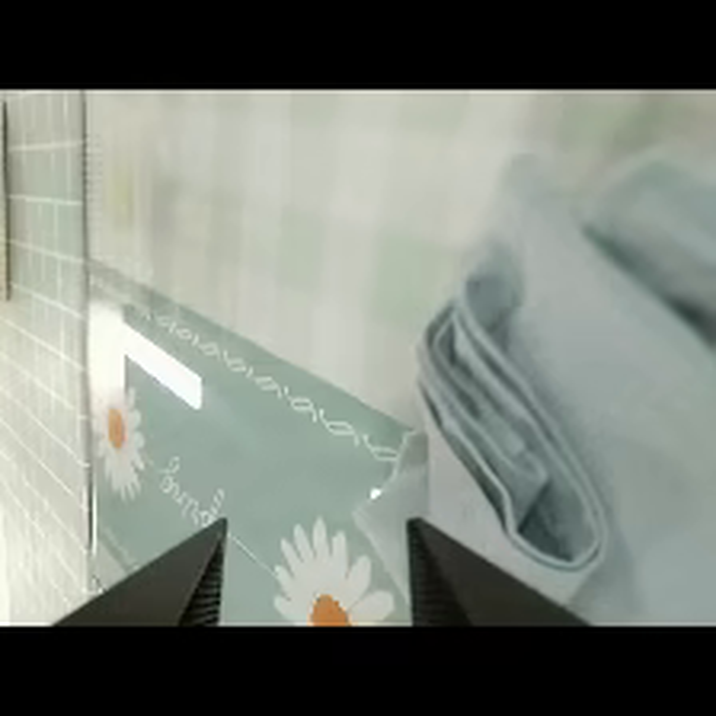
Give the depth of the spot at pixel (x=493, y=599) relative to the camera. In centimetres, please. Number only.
14.2
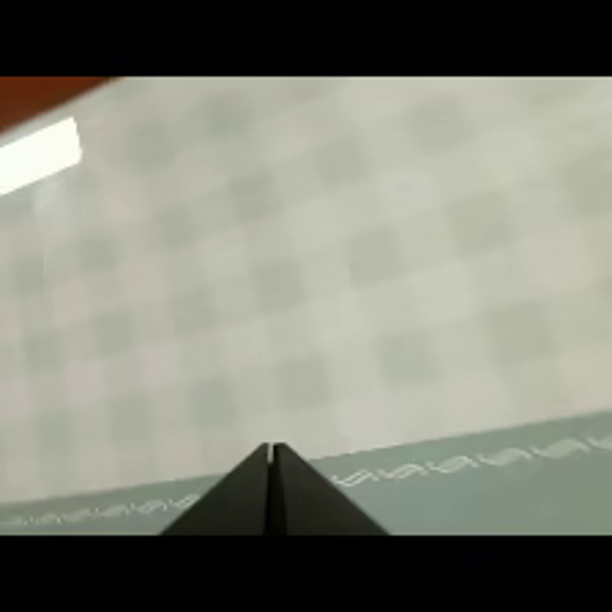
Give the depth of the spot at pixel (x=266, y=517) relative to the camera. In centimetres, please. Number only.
16.8
